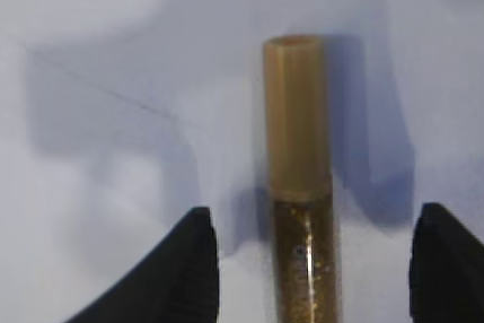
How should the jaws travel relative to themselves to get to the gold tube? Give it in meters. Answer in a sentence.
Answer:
0.002 m to the left, 0.001 m down and 0.005 m back to get there.
